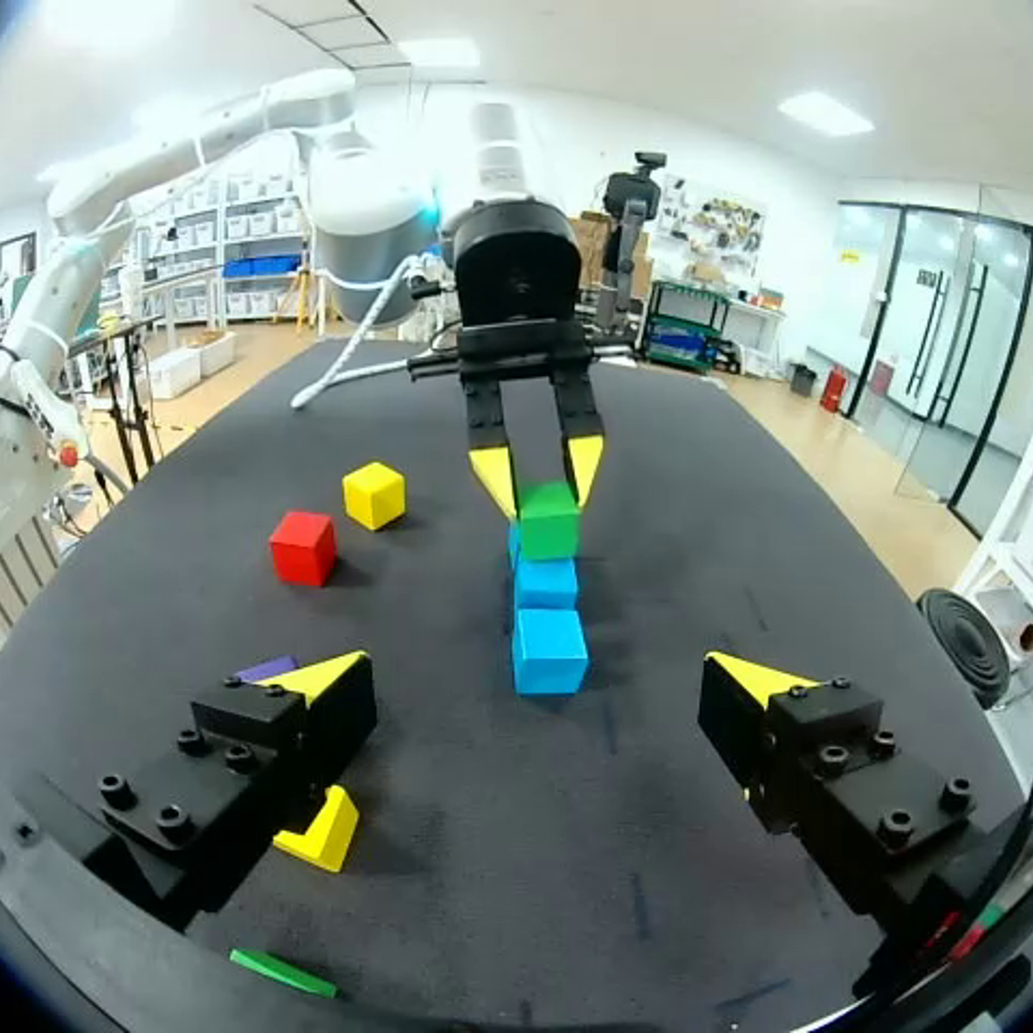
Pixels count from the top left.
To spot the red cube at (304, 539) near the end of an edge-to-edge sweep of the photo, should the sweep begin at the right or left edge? Right
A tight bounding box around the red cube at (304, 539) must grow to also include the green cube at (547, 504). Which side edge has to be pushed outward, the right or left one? Right
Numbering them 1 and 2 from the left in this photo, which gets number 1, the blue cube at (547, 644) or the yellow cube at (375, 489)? The yellow cube
